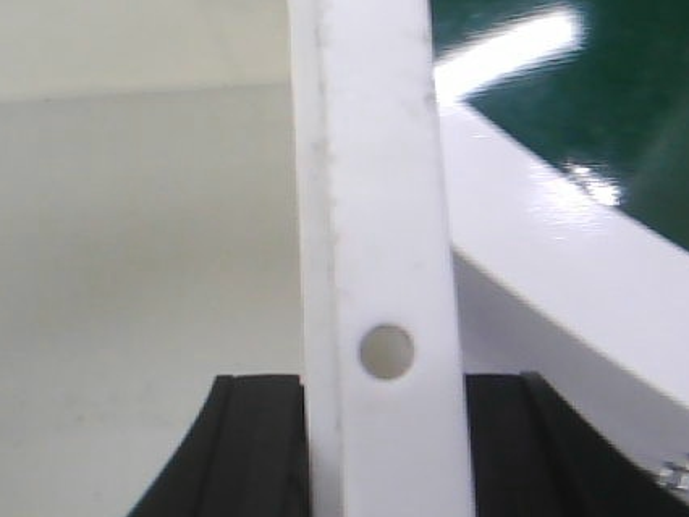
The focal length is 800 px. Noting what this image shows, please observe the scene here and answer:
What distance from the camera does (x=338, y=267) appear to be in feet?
0.313

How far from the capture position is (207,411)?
0.101 meters

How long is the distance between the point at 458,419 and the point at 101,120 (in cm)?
25.6

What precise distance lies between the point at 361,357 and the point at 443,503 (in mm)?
18

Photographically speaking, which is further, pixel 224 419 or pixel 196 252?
pixel 196 252

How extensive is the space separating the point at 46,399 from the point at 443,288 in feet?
0.827

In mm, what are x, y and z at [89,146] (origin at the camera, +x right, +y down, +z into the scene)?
(-99, -44, 316)

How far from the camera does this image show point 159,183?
32.0 cm

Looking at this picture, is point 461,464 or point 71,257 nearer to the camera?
point 461,464

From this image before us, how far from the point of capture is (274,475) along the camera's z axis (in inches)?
3.50

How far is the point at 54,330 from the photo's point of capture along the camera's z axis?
0.316 m

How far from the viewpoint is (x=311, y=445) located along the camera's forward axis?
0.098 m

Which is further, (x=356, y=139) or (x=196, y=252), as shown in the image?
(x=196, y=252)

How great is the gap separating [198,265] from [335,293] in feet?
0.764

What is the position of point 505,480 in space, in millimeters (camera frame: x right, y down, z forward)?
(18, 24, 88)

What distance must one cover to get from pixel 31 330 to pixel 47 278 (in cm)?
2.1

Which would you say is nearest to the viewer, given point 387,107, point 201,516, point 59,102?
point 201,516

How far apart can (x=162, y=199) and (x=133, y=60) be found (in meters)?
0.060

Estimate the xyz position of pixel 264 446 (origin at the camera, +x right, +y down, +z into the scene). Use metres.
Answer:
(-0.009, 0.022, 0.093)

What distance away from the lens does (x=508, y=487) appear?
0.285ft

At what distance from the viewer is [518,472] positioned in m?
0.089

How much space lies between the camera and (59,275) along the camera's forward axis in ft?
1.050

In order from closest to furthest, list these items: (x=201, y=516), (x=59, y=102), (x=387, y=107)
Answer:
1. (x=201, y=516)
2. (x=387, y=107)
3. (x=59, y=102)
